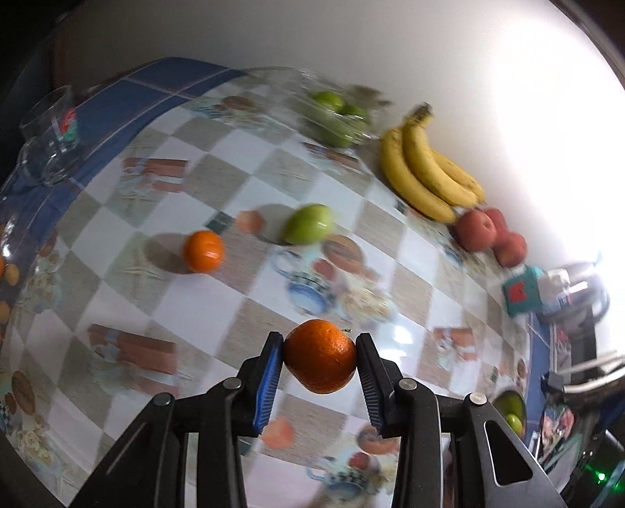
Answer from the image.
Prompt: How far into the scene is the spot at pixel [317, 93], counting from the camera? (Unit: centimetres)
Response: 33.3

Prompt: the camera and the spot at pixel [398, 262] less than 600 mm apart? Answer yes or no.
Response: Yes.

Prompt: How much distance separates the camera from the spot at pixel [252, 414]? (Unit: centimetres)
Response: 6.6

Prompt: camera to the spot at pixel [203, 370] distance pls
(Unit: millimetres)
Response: 173

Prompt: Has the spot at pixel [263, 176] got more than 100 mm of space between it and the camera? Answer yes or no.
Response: Yes.

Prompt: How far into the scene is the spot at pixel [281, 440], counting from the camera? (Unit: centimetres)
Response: 17.2

